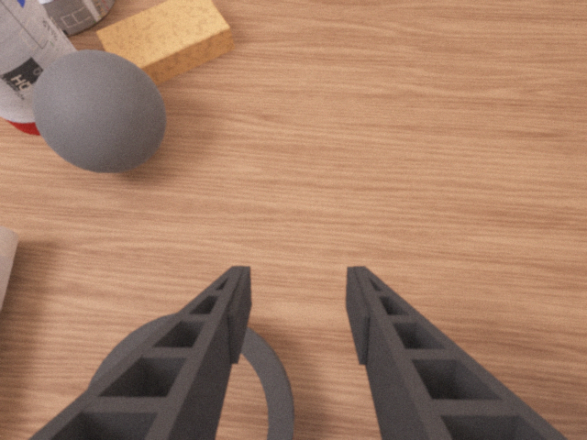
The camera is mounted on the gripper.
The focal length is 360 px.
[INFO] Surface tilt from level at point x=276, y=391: 0°
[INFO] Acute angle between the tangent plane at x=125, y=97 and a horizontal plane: 50°
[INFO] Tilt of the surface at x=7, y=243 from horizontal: 83°
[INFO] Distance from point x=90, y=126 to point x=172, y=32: 108 mm
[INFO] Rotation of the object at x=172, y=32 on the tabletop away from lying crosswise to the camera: 30°
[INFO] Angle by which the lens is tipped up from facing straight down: 20°
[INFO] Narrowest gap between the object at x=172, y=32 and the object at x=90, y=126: 9 mm
